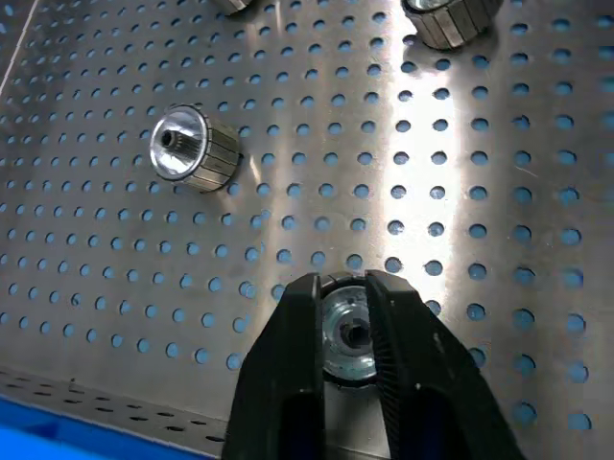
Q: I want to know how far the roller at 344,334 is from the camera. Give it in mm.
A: 132
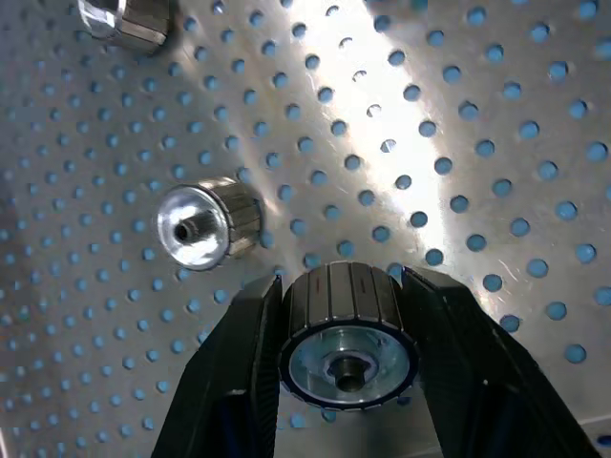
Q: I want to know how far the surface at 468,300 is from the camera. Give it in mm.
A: 77
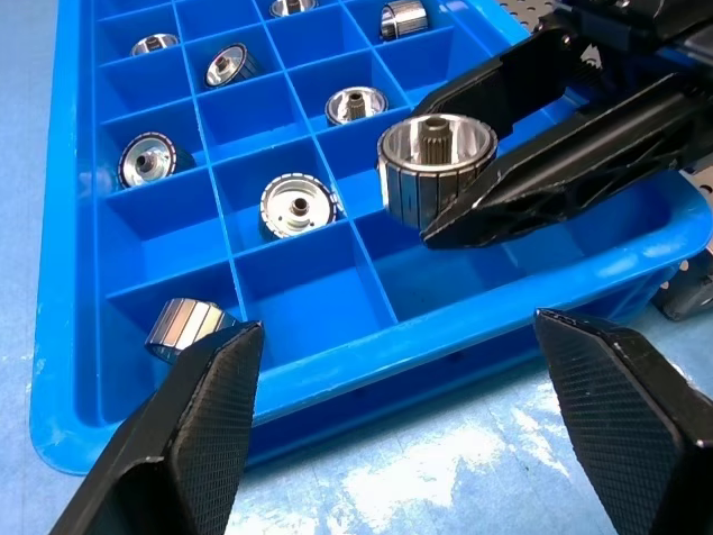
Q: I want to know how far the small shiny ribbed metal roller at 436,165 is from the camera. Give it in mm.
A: 139
